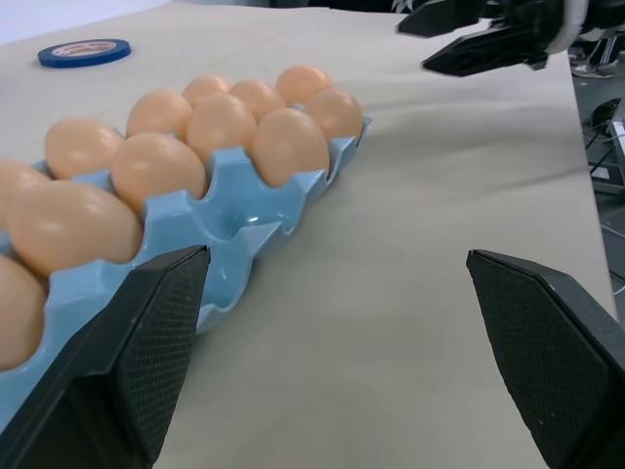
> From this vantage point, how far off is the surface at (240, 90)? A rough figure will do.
0.26 m
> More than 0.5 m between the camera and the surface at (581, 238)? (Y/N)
N
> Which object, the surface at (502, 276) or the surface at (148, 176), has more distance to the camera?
the surface at (148, 176)
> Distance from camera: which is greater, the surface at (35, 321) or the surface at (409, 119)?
the surface at (409, 119)
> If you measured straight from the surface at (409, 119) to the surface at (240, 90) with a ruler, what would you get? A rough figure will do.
0.14 m
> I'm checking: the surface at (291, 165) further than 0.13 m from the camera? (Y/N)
Y
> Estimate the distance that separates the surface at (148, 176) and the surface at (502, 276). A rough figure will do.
0.15 m
